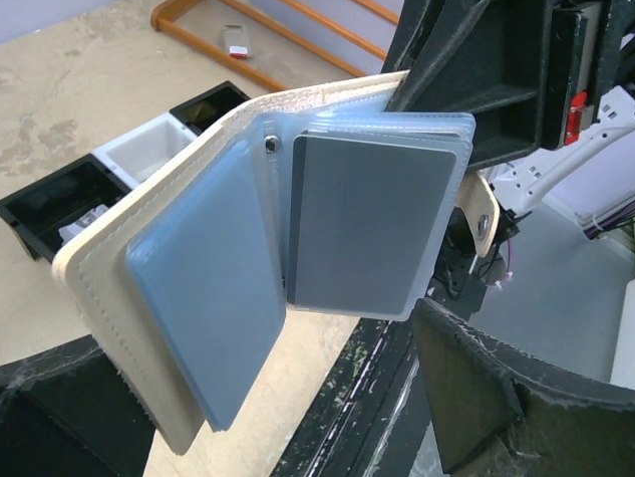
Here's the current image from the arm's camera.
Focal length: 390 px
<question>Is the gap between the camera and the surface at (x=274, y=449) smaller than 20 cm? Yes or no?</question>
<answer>No.</answer>
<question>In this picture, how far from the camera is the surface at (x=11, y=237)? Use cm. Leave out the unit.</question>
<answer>47.6</answer>
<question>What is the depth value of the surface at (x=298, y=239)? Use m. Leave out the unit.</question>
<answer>0.152</answer>
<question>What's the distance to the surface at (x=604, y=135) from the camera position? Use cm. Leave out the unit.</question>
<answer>44.5</answer>
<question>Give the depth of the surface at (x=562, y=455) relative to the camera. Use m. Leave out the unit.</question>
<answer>0.059</answer>
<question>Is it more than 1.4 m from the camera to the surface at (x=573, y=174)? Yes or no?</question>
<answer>No.</answer>
